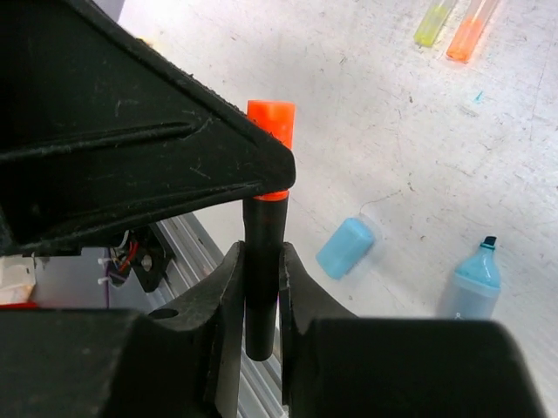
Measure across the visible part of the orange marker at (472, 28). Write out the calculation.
True span: about 1.3 cm
Endpoints: (461, 23), (482, 33)
Span in the image = sqrt((482 - 461)^2 + (33 - 23)^2) = 23 px
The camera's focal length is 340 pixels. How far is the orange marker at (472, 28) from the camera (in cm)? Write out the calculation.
Distance = focal length * true span / span in the image = 340 * 1.3 / 23 = 19.2 cm
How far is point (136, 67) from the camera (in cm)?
8.8
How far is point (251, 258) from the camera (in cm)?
13.6
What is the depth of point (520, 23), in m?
0.184
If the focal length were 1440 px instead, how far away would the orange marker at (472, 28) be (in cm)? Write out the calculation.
Distance = focal length * true span / span in the image = 1440 * 1.3 / 23 = 81.4 cm
